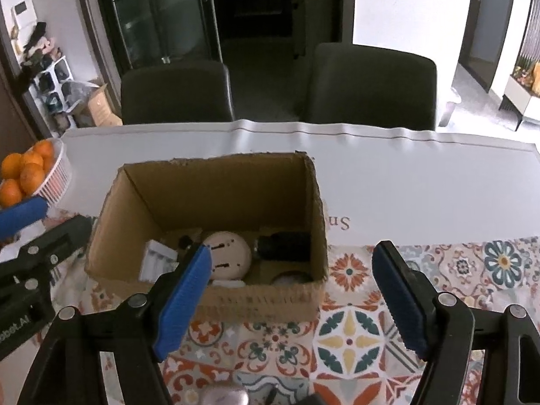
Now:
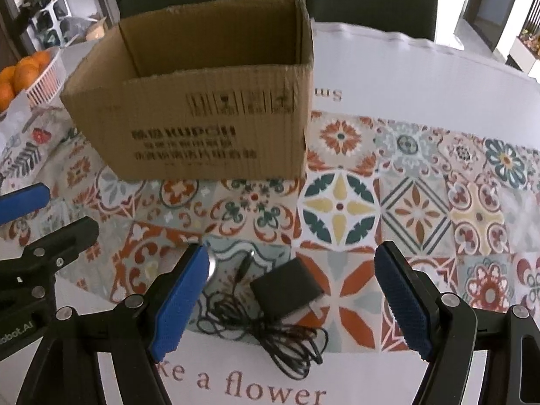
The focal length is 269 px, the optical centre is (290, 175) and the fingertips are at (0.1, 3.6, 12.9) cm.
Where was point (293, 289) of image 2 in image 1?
out of view
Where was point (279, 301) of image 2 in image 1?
out of view
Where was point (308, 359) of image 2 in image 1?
out of view
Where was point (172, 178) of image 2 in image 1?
[198, 318]
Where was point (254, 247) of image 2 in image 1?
[278, 381]
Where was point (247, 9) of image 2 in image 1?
[257, 166]
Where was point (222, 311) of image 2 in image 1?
out of view
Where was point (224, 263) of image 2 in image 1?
[254, 393]
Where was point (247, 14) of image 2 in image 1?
[257, 170]
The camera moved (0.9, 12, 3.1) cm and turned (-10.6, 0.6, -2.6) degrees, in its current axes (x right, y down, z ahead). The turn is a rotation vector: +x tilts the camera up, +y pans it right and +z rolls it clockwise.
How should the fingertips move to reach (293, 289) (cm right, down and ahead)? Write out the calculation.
Same point in image 1: out of view, so can't triangulate
Depth by eye ~ 20.8 cm
Right of the camera ~ 0.3 cm
Down from the camera ~ 9.4 cm
From the fingertips = (right, down, depth) - fingertips = (0.3, 9.4, 20.8) - (0.1, 3.6, 12.9) = (0.2, 5.8, 7.9) cm
Between the fingers? no
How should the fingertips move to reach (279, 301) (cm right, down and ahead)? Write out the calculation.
Same point in image 1: out of view, so can't triangulate
Depth by eye ~ 20.3 cm
Right of the camera ~ -0.9 cm
Down from the camera ~ 10.3 cm
From the fingertips = (right, down, depth) - fingertips = (-0.9, 10.3, 20.3) - (0.1, 3.6, 12.9) = (-1.0, 6.7, 7.4) cm
Between the fingers? no
